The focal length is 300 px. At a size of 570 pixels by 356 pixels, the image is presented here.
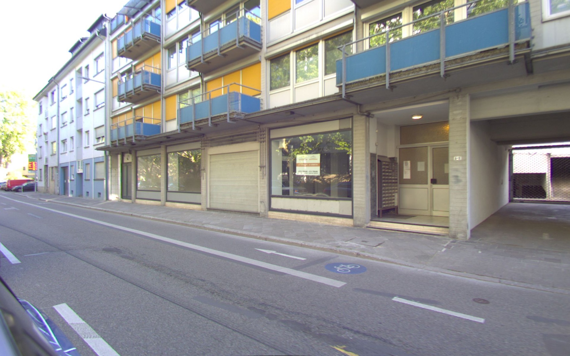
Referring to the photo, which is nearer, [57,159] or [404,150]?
[404,150]

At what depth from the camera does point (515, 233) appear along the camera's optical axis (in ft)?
24.4

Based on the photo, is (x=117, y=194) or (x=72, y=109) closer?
(x=117, y=194)

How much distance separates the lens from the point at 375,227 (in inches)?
339

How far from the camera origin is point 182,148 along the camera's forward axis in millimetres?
15473

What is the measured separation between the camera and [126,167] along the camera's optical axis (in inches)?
792

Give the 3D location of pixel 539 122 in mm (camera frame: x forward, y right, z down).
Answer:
(9986, 8726, -1793)

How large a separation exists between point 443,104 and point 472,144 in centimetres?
126

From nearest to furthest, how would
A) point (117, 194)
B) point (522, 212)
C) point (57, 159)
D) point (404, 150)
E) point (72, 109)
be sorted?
point (404, 150), point (522, 212), point (117, 194), point (72, 109), point (57, 159)

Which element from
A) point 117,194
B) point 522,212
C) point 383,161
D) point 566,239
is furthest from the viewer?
point 117,194

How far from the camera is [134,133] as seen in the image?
15889mm

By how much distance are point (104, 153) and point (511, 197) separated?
91.4ft

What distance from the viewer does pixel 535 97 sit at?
6.54 meters

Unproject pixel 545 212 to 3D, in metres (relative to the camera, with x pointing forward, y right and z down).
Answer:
(11.82, 10.56, 1.39)

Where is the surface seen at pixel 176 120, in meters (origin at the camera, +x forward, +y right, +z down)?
(15.85, -5.57, -2.93)

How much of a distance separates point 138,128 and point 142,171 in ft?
15.4

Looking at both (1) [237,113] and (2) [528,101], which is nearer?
(2) [528,101]

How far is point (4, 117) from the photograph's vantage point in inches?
3055

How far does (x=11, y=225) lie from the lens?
1067cm

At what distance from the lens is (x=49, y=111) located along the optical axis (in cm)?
3577

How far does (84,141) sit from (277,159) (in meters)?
22.6

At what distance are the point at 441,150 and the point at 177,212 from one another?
11.4 m

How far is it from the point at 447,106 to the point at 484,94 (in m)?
0.89
